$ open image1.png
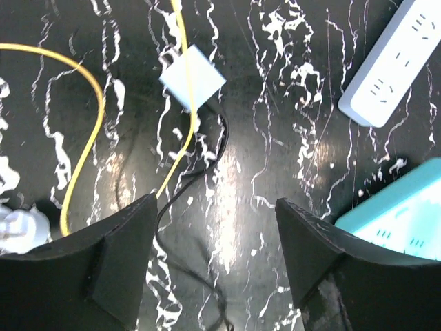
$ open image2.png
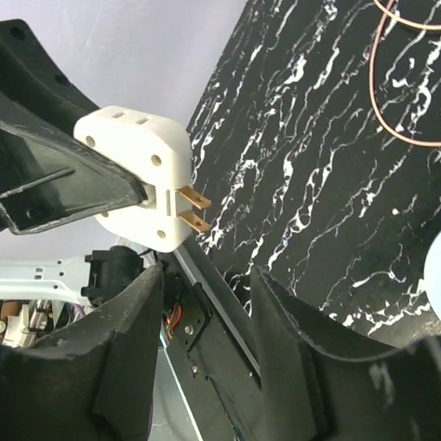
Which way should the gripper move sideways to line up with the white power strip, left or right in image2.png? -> left
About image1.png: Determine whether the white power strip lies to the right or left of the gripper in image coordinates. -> right
